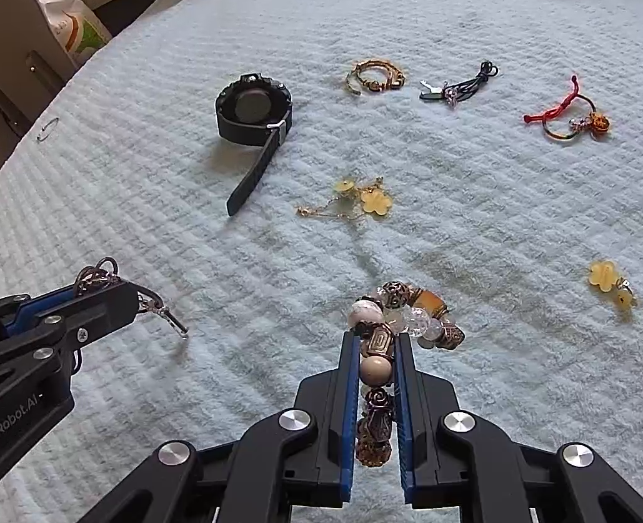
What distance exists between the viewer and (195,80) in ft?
1.362

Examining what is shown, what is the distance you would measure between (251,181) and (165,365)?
146 millimetres

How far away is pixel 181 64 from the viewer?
462 mm

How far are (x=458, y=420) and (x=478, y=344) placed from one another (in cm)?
12.6

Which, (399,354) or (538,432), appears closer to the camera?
(399,354)

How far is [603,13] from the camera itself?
1.212 feet

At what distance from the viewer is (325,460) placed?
2.73 inches

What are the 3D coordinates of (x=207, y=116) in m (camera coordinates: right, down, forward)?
(-0.121, -0.147, 0.364)

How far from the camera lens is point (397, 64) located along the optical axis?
34.5 cm

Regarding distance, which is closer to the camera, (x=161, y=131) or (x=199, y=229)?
(x=199, y=229)

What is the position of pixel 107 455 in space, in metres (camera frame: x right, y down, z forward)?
(-0.139, 0.120, 0.193)

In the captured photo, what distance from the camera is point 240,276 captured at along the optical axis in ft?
0.800

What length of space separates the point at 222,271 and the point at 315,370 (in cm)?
9.5

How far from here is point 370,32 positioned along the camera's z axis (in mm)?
392

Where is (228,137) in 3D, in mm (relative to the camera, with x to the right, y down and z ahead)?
(-82, -105, 313)

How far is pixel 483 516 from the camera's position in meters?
0.046

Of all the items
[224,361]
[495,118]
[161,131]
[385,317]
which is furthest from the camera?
[161,131]

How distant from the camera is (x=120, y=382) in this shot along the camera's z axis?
220mm

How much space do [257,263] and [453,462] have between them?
0.644ft

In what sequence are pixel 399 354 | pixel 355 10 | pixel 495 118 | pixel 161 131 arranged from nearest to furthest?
pixel 399 354, pixel 495 118, pixel 161 131, pixel 355 10

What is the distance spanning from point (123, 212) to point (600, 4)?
2.369ft

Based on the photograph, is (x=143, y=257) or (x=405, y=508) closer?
(x=405, y=508)

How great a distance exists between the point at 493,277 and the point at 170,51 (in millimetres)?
560
